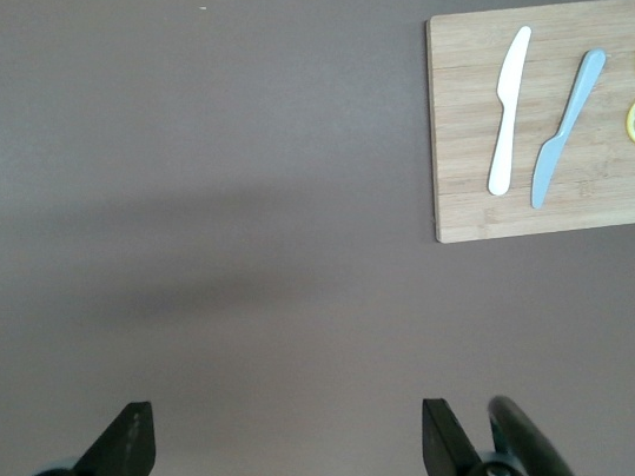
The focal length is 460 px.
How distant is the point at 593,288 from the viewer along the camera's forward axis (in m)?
0.54

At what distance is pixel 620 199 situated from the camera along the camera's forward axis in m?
0.51

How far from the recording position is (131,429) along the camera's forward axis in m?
0.13

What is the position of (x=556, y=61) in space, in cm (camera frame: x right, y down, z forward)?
(25.0, -18.4, 47.3)

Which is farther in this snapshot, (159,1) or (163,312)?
(163,312)

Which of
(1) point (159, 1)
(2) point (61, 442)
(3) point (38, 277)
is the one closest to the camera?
(1) point (159, 1)

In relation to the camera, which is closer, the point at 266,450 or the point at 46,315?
the point at 46,315

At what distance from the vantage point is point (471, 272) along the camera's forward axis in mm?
527

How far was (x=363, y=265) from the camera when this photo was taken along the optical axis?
0.52 meters

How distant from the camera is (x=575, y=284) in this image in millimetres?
535

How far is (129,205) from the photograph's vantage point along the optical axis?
0.50 meters

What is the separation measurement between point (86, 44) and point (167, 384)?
1.260 feet

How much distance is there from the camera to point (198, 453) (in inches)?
21.87

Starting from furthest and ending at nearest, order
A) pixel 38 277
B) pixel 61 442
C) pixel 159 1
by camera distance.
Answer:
pixel 61 442 → pixel 38 277 → pixel 159 1

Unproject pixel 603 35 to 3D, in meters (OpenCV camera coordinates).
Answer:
(0.298, -0.210, 0.471)

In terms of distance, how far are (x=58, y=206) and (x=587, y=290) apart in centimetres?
61.2

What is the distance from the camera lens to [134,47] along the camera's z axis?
466 mm

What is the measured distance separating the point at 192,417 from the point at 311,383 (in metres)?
0.15

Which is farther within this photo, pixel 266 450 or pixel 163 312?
pixel 266 450

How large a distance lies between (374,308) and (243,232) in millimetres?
173

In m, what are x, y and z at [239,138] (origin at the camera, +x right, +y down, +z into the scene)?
(-0.083, -0.106, 0.487)

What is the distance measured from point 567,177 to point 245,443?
0.49 m

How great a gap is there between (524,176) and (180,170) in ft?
1.23
